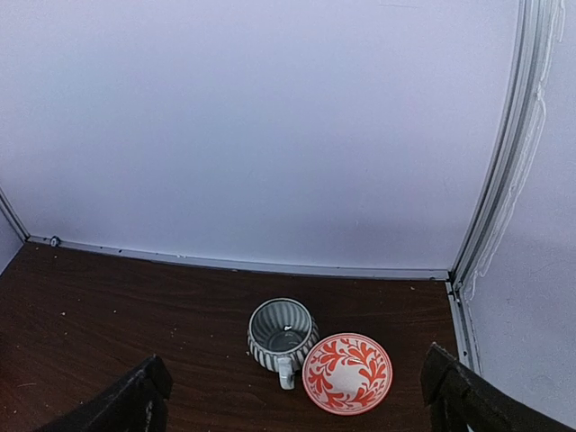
Can you tell me whether the spot at pixel [362, 319] or the spot at pixel [114, 13] is closer to the camera?
Answer:
the spot at pixel [114, 13]
Measure the straight-line distance from the spot at pixel [215, 44] to the spot at pixel [362, 319]. Answer in centimeters.
Answer:
~45.9 centimetres
I'd like the distance from the camera to the spot at pixel [317, 274]. Answer in centimeters.
Answer:
~55.1 centimetres
The spot at pixel [114, 13] and the spot at pixel [443, 175]: distance (centimeters)?
Answer:
~54.0 centimetres
If you stretched a string from the spot at pixel [317, 274] straight to the spot at pixel [538, 210], how long would it be (centimeters)?
Answer:
~38.6 centimetres
Depth of the spot at pixel [215, 44] from the viewer (centimeters)?
Answer:
~34.5 centimetres
Is the separation between the spot at pixel [443, 175] and the camera under 20 centimetres? Answer yes or no.
Answer:
no
Find the distance between the spot at pixel [538, 210] and the camera. Answer in centimeters.
Answer:
~31.2 centimetres
